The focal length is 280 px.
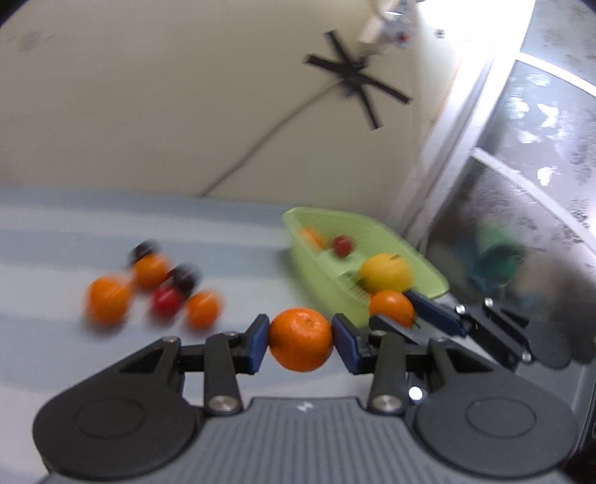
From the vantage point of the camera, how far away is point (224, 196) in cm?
42.8

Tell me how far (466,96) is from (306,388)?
0.608 meters

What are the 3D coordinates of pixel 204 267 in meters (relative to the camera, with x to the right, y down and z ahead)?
(-0.100, 0.011, 0.266)

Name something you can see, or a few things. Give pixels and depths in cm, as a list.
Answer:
- yellow citrus [386,273]: 28.8 cm
- green basket [428,277]: 33.4 cm
- small red tomato [342,246]: 36.9 cm
- black tape cross [358,82]: 38.4 cm

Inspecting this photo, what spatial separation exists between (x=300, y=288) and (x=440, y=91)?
51.4cm

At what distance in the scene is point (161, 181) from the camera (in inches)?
14.20

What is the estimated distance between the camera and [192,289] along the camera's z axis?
0.706ft

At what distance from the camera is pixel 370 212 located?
0.610 m

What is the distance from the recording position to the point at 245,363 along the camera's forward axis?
97mm

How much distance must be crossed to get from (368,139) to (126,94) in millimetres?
412

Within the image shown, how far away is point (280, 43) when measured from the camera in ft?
0.995

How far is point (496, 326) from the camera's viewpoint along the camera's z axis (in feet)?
0.508

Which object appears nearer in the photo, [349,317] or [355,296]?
[355,296]

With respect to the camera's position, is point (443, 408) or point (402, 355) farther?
point (402, 355)

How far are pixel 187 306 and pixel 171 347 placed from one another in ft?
0.373

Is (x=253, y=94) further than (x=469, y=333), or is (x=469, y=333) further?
(x=253, y=94)

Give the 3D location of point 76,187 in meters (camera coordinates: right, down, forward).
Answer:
(-0.329, -0.099, 0.289)

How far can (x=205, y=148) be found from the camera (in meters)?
0.364
